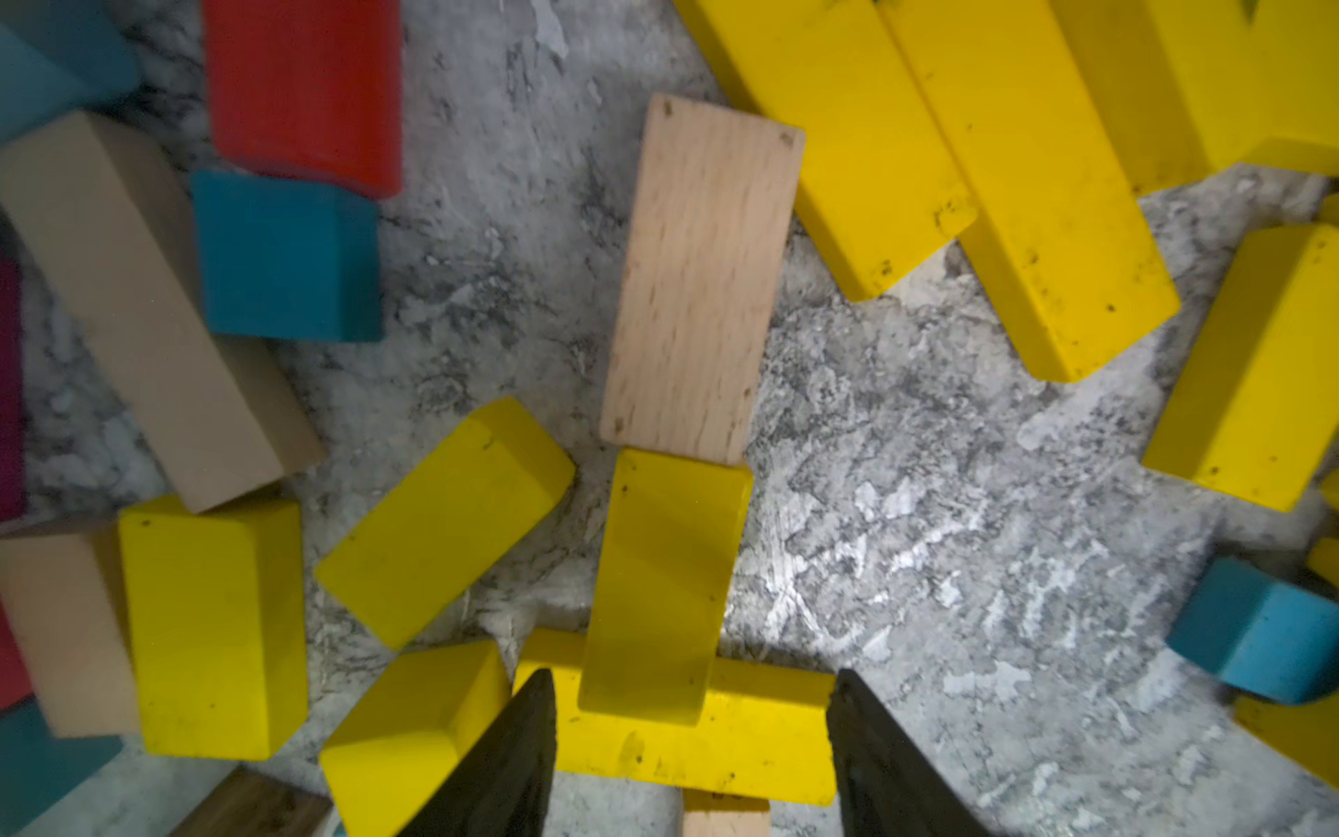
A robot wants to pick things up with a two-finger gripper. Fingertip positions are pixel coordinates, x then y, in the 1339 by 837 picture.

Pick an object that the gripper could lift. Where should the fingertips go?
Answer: [[574, 425], [762, 493]]

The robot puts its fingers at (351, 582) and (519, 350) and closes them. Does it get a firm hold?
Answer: Yes

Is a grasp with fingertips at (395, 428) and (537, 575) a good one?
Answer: Yes

